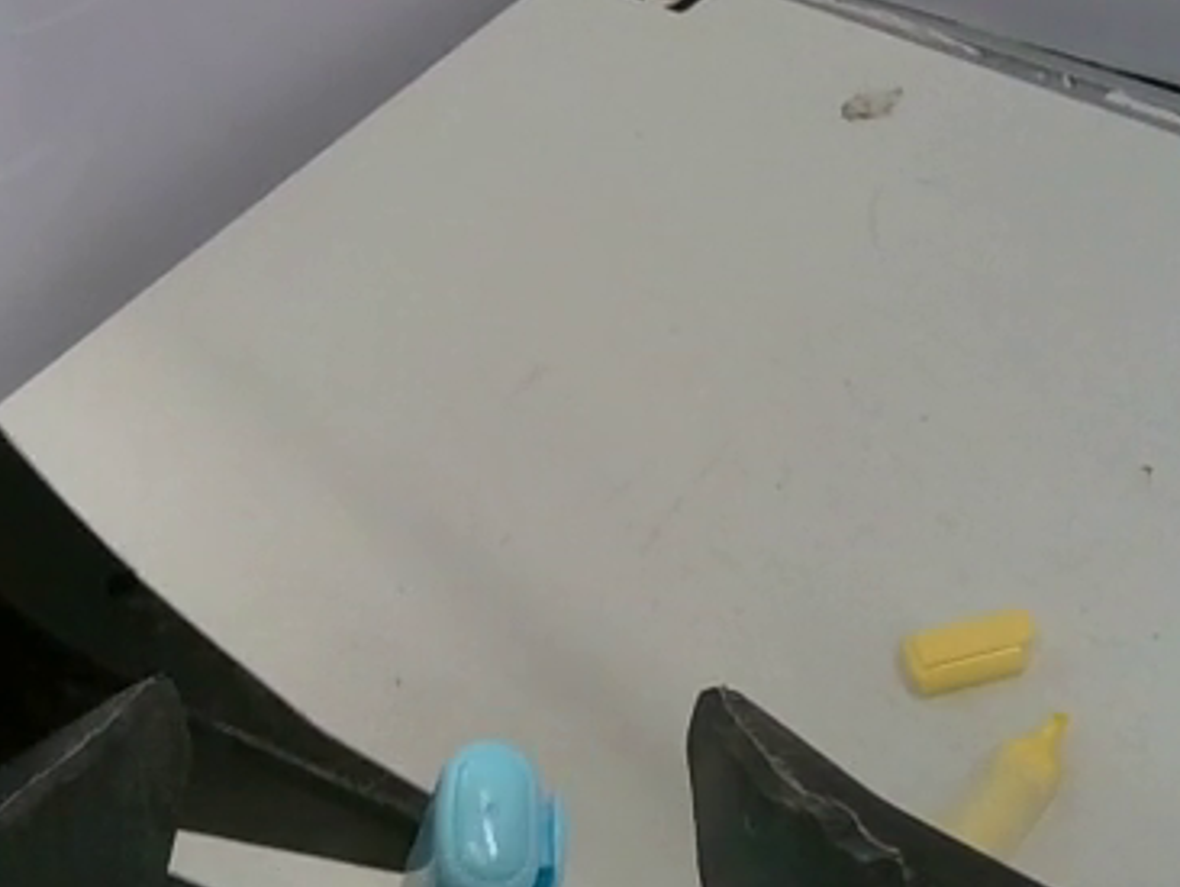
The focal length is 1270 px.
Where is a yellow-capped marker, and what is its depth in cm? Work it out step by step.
Location: (972, 653)
Edge pixels: (904, 669), (1032, 637)
Span in the image = sqrt((1032 - 904)^2 + (669 - 637)^2) = 132 px
True span: about 4.6 cm
Distance from the camera = focal length * true span / span in the image = 1270 * 4.6 / 132 = 44.3 cm
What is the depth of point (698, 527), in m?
0.54
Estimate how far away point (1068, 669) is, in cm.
45.5
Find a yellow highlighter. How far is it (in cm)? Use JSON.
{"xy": [1020, 782], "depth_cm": 42.7}
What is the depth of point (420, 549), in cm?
57.7
